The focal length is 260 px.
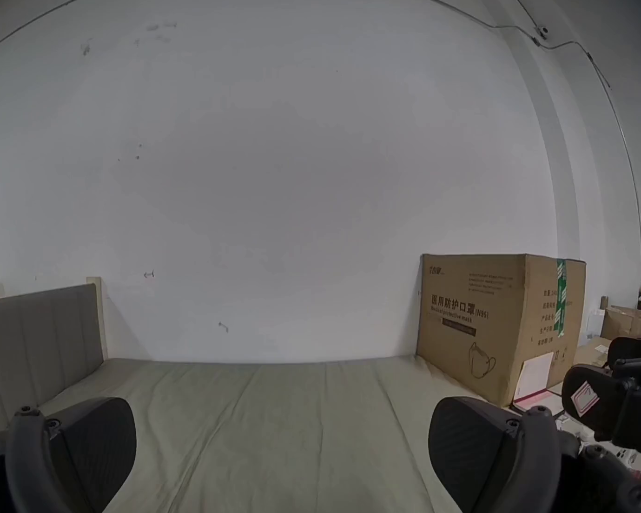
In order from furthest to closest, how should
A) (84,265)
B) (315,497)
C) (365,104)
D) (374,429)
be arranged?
(365,104) > (84,265) > (374,429) > (315,497)

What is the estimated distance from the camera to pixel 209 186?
103.8 centimetres

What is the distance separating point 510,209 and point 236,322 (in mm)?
1691

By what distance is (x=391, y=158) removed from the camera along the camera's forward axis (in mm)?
1229

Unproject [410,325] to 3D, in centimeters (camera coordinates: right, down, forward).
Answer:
(45.3, 33.3, 124.1)

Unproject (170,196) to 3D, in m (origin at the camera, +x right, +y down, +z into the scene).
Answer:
(-0.634, -0.274, 0.998)

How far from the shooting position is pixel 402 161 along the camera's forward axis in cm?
124.1

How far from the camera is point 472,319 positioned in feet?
2.904

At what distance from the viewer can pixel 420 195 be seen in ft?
4.124

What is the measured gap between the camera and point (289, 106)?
112.6cm

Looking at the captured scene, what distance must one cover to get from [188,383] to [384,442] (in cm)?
67.9

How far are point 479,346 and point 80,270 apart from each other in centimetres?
171.5

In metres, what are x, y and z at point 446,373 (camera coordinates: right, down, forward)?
(0.542, 0.471, 0.964)

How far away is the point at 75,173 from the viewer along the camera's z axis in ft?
2.873

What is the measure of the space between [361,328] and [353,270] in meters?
0.270

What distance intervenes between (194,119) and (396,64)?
3.802 ft

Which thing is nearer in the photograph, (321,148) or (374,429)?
(374,429)

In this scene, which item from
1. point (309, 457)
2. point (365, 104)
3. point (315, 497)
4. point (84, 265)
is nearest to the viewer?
point (315, 497)

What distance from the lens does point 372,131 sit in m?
1.213

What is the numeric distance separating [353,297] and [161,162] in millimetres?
1062

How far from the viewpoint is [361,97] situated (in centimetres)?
120.9

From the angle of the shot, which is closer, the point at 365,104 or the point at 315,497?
the point at 315,497
